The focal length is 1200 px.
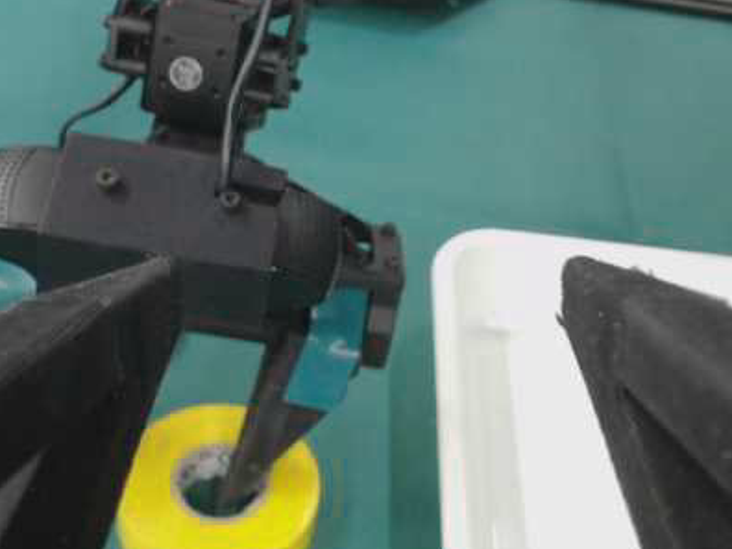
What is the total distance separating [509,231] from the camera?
1.720ft

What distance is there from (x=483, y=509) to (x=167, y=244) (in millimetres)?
198

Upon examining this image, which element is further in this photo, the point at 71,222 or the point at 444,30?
the point at 444,30

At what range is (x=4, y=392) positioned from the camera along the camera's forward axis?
10.2cm

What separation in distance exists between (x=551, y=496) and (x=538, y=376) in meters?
0.063

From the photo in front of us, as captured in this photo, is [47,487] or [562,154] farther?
[562,154]

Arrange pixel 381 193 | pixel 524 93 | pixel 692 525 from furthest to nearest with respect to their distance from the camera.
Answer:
pixel 524 93 → pixel 381 193 → pixel 692 525

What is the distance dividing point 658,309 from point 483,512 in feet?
1.097

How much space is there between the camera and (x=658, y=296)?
0.125 meters

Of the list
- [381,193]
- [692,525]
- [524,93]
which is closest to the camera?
[692,525]

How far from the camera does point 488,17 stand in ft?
2.356

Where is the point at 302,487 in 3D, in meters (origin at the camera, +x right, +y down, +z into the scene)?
(-0.022, 0.074, 0.423)

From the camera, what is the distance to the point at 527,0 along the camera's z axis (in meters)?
0.740

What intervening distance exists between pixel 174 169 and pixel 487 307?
245mm

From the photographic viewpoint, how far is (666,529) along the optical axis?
122 millimetres

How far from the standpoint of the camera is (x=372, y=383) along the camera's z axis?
497 mm

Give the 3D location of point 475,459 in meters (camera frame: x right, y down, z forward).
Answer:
(0.041, 0.070, 0.453)

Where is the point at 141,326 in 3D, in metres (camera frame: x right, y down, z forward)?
(-0.026, 0.006, 0.138)

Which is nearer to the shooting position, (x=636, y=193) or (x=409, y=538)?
(x=409, y=538)

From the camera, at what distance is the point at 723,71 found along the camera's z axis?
718mm

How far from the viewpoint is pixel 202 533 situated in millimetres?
404

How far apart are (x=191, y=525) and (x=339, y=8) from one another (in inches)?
15.04

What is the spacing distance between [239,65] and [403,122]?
0.302m
